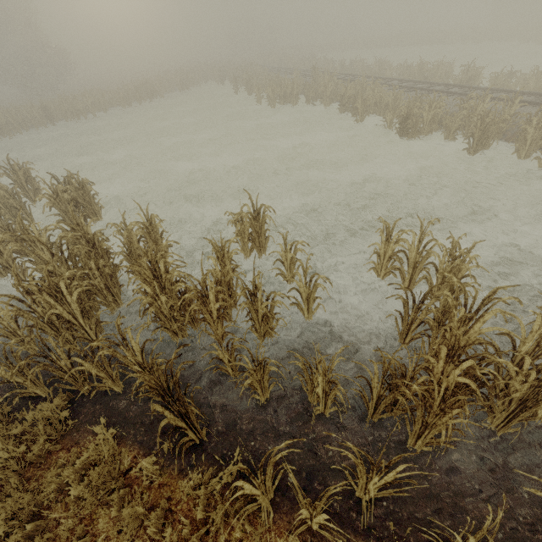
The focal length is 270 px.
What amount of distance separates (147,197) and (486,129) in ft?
42.7

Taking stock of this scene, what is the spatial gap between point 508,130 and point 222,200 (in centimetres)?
1188

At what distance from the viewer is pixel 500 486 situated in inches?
129

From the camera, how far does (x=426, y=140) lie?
12945mm

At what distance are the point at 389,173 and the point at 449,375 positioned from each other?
365 inches

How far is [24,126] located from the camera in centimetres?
2255

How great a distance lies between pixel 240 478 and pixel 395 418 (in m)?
2.31

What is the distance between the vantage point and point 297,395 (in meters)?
4.33

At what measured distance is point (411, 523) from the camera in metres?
3.10

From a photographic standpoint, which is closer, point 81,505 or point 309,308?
point 81,505

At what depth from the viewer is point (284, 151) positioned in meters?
13.8

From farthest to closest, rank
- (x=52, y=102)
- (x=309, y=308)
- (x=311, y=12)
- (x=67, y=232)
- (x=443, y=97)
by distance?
(x=311, y=12), (x=52, y=102), (x=443, y=97), (x=67, y=232), (x=309, y=308)

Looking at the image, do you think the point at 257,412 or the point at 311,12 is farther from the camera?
the point at 311,12

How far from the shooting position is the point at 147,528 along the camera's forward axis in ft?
10.1

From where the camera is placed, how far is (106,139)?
18.7 metres

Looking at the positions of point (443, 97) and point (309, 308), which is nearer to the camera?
point (309, 308)

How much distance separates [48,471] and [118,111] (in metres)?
31.1

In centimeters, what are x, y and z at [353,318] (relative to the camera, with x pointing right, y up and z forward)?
(165, -95, 540)

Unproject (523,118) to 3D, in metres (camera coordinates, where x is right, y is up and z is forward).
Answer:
(10.36, 6.23, 11.11)

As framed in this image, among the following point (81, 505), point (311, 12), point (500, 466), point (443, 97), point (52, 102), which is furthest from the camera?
point (311, 12)
